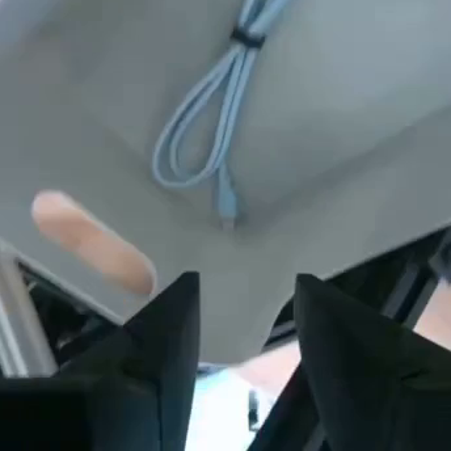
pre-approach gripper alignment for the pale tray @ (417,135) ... 0.08m right, then 0.02m up.
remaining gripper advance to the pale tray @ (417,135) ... 0.08m.
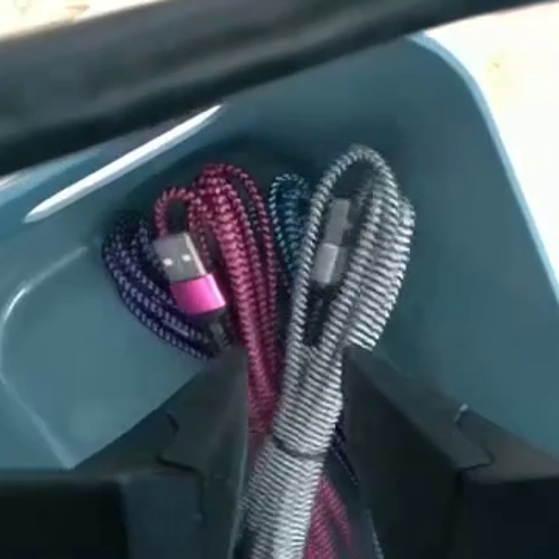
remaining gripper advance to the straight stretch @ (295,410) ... 0.02m.
